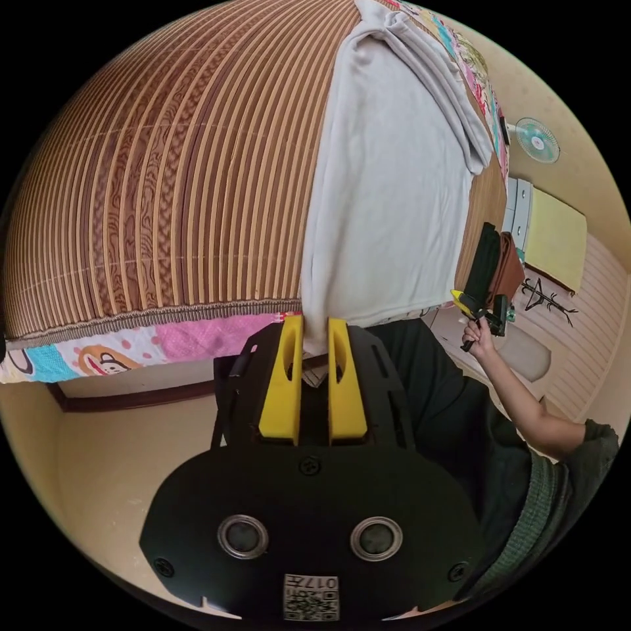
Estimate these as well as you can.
i need the depth for point (261, 397)
Tell me briefly. Answer: The range from the camera to point (261, 397) is 0.072 m.
Give me the depth of point (351, 420). Tell me briefly. Answer: The distance between the lens and point (351, 420) is 0.065 m.
Depth reading at point (349, 428)? Tell me briefly. Answer: Seen from the camera, point (349, 428) lies at a depth of 0.063 m.
